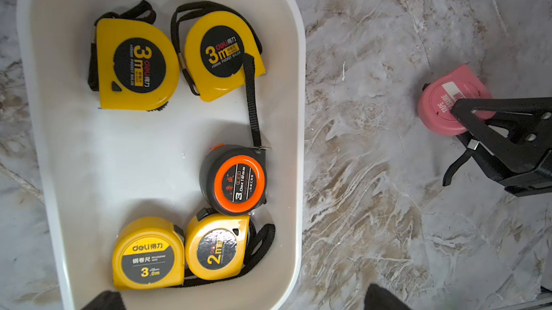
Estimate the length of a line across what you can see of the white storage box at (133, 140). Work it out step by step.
Actual size ≈ 16.3 cm
Edges: (38, 156), (303, 114)
Apparent size = sqrt((303 - 38)^2 + (156 - 114)^2) = 268 px
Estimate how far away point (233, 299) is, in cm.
22.1
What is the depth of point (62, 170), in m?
0.150
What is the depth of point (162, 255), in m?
0.204
